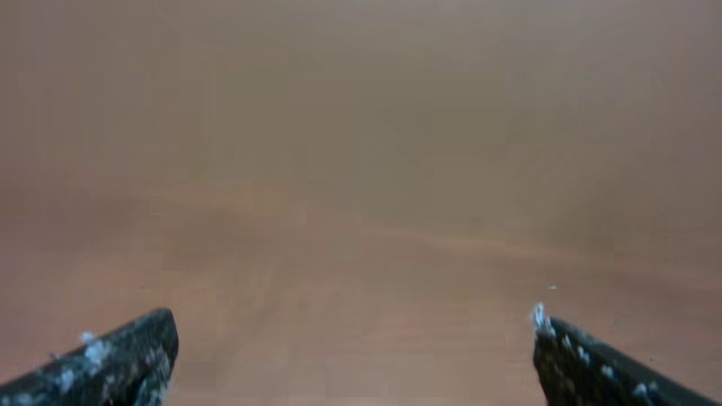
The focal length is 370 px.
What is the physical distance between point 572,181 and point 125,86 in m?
0.756

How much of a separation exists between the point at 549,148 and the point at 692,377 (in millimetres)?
363

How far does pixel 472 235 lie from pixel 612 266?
0.258m

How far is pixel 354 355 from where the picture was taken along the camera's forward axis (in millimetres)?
333

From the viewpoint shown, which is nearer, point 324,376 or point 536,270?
point 324,376

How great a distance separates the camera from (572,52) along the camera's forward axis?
56.0 centimetres

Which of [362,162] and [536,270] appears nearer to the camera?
[536,270]

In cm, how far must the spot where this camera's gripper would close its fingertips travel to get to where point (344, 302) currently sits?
30.9

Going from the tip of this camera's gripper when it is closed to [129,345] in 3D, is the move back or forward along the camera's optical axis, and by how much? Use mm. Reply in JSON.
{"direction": "back", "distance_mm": 20}

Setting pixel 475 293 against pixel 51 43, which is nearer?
pixel 475 293

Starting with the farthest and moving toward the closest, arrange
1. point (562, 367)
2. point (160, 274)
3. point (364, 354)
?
point (160, 274)
point (364, 354)
point (562, 367)

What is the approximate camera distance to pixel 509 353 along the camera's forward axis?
0.380 m

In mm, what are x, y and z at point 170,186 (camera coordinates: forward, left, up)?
(536, 281, 25)

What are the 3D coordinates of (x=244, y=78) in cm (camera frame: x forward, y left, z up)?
(56.0, 18.1, 19.2)

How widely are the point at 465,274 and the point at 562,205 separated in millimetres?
292

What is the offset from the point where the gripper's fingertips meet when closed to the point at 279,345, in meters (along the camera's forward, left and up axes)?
(0.229, 0.073, -0.092)

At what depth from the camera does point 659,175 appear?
2.127 ft

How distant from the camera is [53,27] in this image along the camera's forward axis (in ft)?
1.721

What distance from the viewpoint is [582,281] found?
56.0cm

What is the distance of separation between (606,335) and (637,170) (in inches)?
13.77

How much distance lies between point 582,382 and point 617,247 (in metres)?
0.768

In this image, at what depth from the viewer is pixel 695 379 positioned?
16.14 inches

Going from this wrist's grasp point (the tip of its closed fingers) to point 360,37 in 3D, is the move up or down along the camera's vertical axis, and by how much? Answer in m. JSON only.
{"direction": "up", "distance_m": 0.280}

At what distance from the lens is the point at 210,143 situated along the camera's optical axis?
600 mm

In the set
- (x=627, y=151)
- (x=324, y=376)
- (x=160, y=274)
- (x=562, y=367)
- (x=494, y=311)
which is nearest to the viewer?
(x=562, y=367)

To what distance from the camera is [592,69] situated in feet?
1.874

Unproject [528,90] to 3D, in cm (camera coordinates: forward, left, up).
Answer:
(58.3, -26.5, 18.0)
